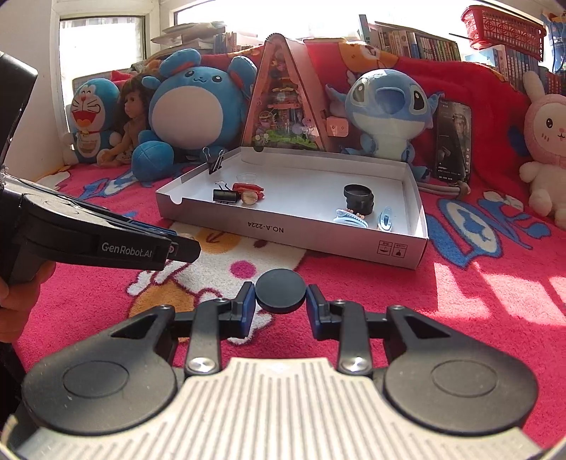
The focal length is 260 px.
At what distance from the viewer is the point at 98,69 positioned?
0.59 m

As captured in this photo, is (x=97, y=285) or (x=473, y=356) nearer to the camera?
(x=473, y=356)

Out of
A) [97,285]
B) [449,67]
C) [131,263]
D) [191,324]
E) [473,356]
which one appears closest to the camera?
[473,356]

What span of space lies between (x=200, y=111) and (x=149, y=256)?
395mm

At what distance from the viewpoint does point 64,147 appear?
0.55m

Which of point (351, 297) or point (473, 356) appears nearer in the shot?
point (473, 356)

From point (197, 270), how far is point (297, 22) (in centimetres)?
76.4

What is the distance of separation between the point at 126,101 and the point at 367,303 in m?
0.62

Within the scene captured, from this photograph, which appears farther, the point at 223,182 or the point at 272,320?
the point at 223,182

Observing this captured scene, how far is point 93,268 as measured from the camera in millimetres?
227

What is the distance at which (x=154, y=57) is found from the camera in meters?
0.52

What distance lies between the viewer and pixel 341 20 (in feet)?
1.88

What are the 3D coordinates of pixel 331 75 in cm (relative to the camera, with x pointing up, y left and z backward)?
(30.0, -10.4, -46.2)

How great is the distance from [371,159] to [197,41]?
480mm

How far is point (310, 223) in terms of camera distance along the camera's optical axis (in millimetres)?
236

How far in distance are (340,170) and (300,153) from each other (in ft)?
0.24

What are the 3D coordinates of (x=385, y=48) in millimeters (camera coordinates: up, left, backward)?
(386, -232, -449)

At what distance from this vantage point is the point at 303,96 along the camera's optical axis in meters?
0.40

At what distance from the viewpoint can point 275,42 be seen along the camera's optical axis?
36.7 centimetres

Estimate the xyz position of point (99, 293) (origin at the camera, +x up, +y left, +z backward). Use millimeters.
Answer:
(-63, 167, -198)

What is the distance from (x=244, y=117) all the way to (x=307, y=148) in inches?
5.51

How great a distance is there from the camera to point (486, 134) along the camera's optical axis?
0.37m

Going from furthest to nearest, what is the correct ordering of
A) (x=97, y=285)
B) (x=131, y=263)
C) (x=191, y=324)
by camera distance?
(x=97, y=285) → (x=131, y=263) → (x=191, y=324)
